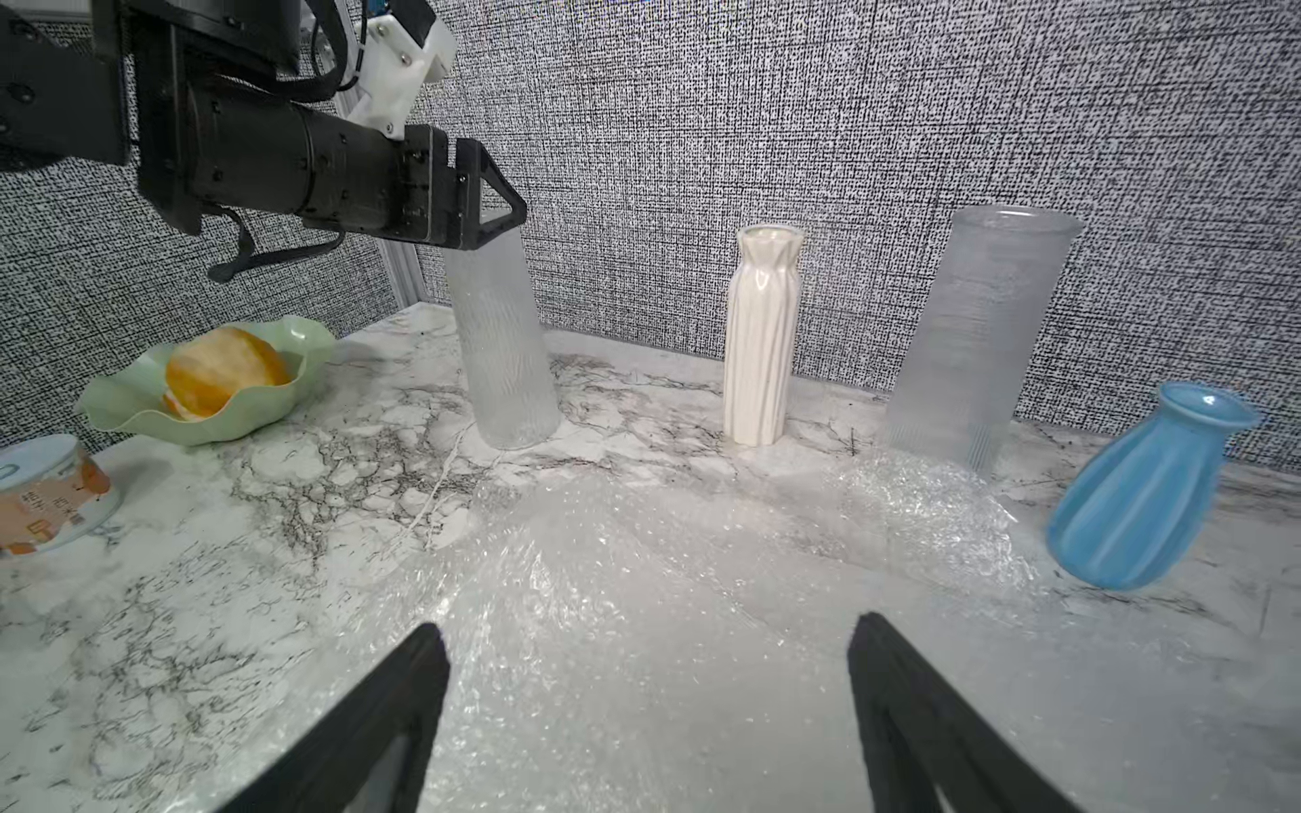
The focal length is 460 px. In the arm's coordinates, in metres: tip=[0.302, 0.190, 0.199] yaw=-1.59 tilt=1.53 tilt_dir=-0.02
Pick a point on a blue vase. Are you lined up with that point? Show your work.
Blue vase: pixel (1136, 503)
Spot straight below the gripper: below the picture
Offset right in the picture ≈ 0.293 m
Offset up in the picture ≈ 0.154 m
Picture right, in the arm's axes = (cos(yaw), sin(yaw)) = (cos(-1.59), sin(-1.59)) = (-0.019, -1.000)
Picture up, in the arm's axes = (-sin(yaw), cos(yaw)) = (1.000, -0.019)
Move = offset right × picture right + offset up × picture up = 0.293 × (-0.019, -1.000) + 0.154 × (1.000, -0.019) = (0.148, -0.296) m
New position = tip + move = (0.302, 0.190) + (0.148, -0.296) = (0.450, -0.106) m
Distance to move = √(0.148² + (-0.296)²) = 0.331 m
Lined up (within 0.02 m)? 0.331 ≥ 0.02, so no
